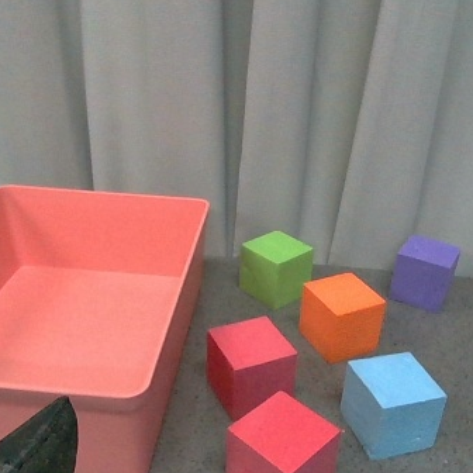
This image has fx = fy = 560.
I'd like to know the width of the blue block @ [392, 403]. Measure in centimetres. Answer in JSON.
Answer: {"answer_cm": 8.8}
